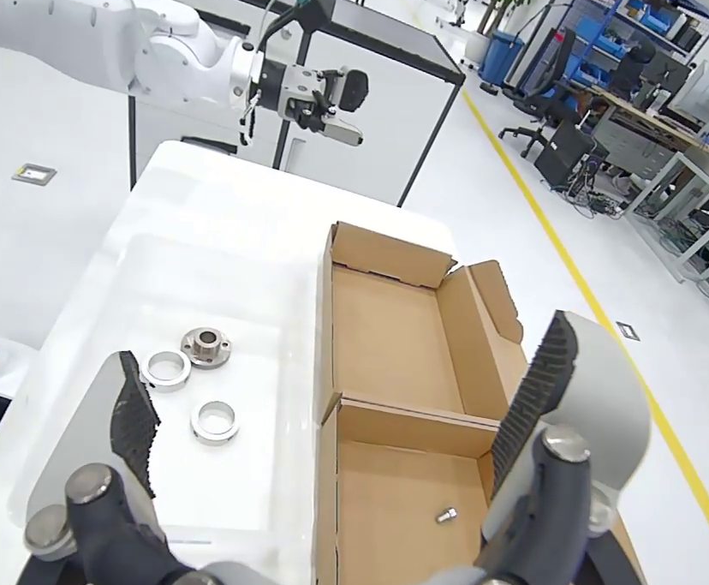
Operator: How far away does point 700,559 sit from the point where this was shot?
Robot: 4.5 feet
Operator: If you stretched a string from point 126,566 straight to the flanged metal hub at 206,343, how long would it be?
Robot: 1.4 feet
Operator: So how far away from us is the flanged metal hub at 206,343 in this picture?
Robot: 1.5 feet
